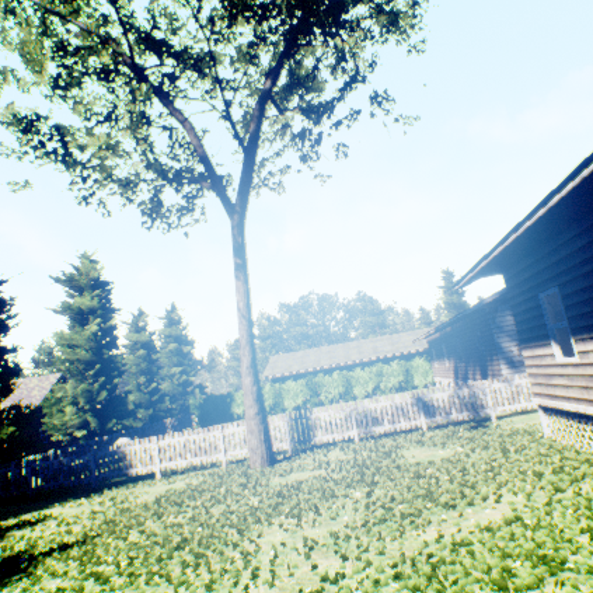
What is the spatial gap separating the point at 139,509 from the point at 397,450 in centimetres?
699

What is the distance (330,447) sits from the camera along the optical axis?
15.9 m

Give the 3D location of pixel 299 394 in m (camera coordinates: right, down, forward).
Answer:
(0.43, 9.06, 42.15)

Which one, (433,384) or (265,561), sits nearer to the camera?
(265,561)

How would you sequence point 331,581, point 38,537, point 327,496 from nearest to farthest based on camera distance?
point 331,581 < point 327,496 < point 38,537

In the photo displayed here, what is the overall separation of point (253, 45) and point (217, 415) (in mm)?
33222

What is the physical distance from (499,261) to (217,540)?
27.2ft

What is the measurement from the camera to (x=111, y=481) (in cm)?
1830

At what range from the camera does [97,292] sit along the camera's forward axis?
32.4 meters

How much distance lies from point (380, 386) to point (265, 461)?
27790mm

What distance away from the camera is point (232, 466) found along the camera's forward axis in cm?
1612

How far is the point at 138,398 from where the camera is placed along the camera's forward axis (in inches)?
1477

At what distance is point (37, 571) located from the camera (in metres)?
8.49

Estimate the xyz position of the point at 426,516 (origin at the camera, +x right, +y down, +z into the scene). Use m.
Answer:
(2.14, 3.56, 7.26)

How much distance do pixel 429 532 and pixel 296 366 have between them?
1551 inches

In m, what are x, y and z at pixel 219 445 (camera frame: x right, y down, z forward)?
(-2.76, 5.45, 17.00)

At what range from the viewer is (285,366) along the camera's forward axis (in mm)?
46559

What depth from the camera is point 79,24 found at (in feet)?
51.3

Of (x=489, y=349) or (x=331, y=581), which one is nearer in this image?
(x=331, y=581)

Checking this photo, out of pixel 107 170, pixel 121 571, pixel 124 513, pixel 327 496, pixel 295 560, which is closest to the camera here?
pixel 295 560

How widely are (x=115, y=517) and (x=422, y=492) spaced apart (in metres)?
7.54

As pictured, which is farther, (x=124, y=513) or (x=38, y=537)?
(x=124, y=513)

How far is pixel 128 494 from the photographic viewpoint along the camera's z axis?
15.1 m
